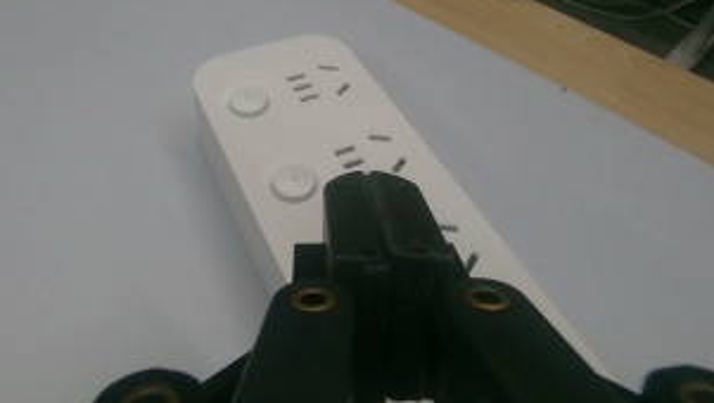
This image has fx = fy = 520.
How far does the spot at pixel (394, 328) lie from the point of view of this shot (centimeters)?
7.7 cm

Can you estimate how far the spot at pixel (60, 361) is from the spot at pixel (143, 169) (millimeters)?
80 mm

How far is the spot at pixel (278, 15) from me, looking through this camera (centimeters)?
27.9 cm

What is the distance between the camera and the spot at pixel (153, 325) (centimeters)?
16.7 cm

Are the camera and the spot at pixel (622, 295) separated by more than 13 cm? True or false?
true

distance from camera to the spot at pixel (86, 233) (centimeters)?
18.3 cm

